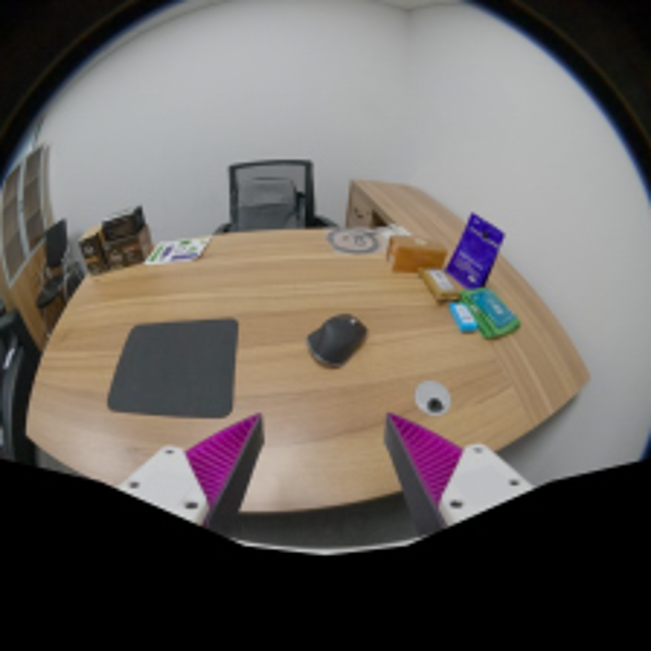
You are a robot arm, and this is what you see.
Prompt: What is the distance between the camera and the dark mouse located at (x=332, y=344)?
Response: 0.412 meters

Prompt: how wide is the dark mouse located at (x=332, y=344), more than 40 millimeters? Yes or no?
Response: yes

